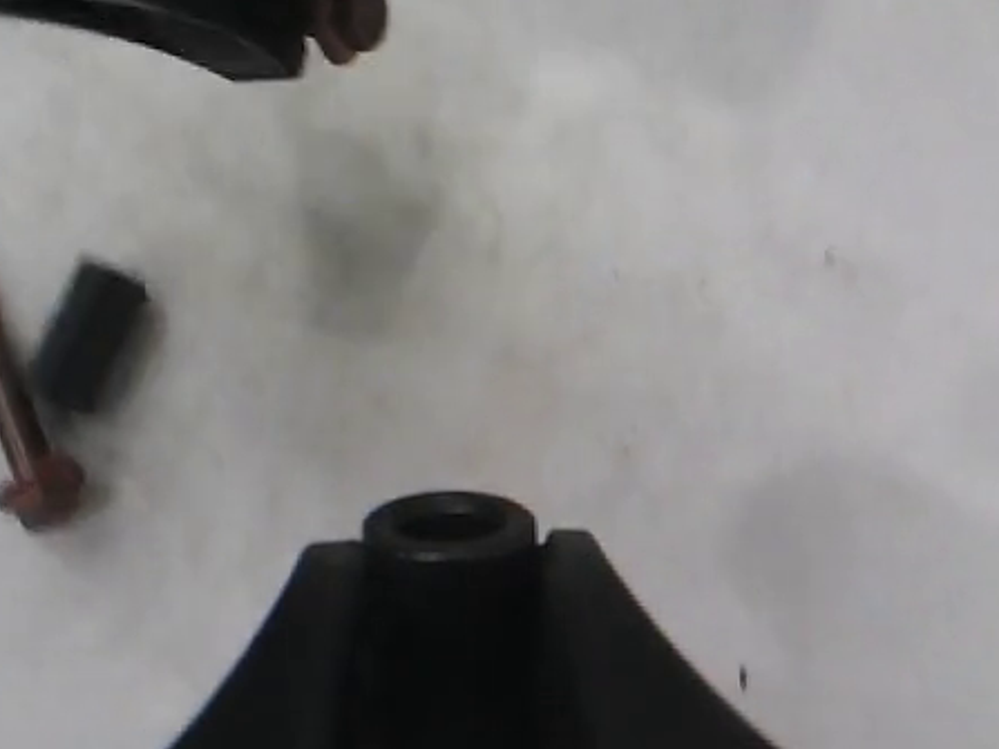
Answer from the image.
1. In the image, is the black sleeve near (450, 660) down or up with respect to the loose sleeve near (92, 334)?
down
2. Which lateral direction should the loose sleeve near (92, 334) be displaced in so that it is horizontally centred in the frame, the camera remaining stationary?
right
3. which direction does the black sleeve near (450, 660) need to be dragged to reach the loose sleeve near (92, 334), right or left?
left
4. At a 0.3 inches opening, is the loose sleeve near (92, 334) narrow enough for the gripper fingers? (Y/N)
N
